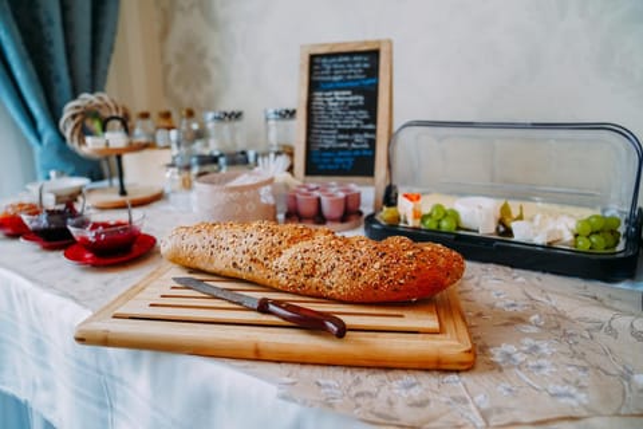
Depth to the metal lid jar seen at (224, 130), please. (Unit: mm) Digits only. Answer: 1287
Which one is deeper in the image, the clear glass bowl seen at (106, 231) or the crusty baguette seen at (316, 262)? Answer: clear glass bowl
Work out how far the bread knife seen at (272, 307) is from the clear glass bowl seen at (106, 231). (Unit: mm) Digits only. Answer: 353
What is the longest dimension of the clear glass bowl seen at (106, 231), in mm? Digits only. Answer: 112
How long is the red saucer seen at (110, 260) at its longest point, in mm? Digits only. Answer: 145
What would the crusty baguette seen at (316, 262) measure tip to tip, in mm? Digits only. Answer: 384
